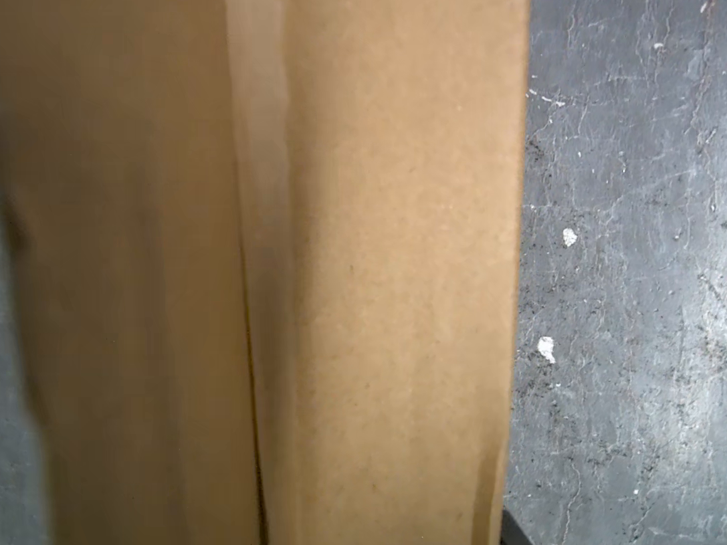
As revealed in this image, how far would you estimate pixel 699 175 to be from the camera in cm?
19.4

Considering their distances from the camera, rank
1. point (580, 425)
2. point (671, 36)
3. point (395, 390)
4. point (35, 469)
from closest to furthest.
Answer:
point (395, 390)
point (671, 36)
point (580, 425)
point (35, 469)

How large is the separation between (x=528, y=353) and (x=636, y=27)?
0.478 ft

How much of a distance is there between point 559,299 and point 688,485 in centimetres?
10.3

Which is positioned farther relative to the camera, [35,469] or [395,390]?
[35,469]

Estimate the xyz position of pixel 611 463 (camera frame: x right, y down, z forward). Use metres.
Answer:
(0.123, 0.089, 0.216)

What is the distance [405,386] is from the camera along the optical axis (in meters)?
0.08

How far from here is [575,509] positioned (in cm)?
22.3

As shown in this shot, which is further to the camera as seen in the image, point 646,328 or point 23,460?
point 23,460

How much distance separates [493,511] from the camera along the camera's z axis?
0.08 m

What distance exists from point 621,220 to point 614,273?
0.076 feet

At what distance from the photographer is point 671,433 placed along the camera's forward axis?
0.678 ft

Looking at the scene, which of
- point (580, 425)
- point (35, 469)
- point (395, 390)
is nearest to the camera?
point (395, 390)

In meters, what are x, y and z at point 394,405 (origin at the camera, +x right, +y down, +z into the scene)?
(0.006, 0.022, 0.077)

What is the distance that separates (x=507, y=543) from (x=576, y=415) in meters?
0.17

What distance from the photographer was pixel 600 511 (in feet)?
0.72

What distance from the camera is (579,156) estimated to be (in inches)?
8.14

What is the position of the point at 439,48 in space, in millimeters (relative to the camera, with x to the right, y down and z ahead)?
(11, -31, 68)

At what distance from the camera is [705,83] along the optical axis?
0.623ft

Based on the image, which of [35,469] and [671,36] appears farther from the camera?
[35,469]

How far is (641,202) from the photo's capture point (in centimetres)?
20.1

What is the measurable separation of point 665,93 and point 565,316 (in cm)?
10.1

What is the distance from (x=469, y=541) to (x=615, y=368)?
0.549 feet
